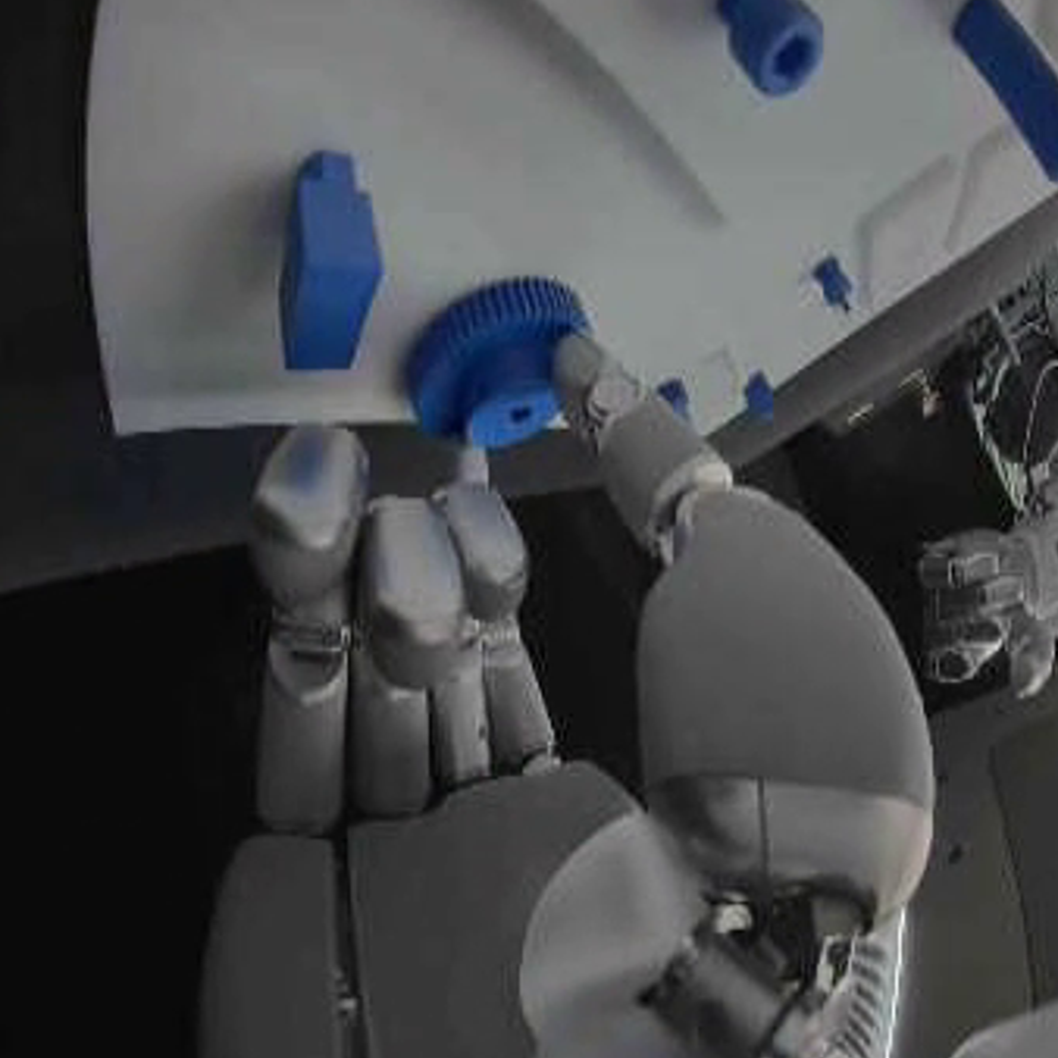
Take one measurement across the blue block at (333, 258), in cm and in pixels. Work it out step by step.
Actual span ≈ 3.2 cm
Edge pixels: (321, 368), (345, 153)
Apparent span = √((345 - 321)² + (368 - 153)²) = 216 px
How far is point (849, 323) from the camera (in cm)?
25.1
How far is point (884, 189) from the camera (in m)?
0.12
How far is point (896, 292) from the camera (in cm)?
22.9
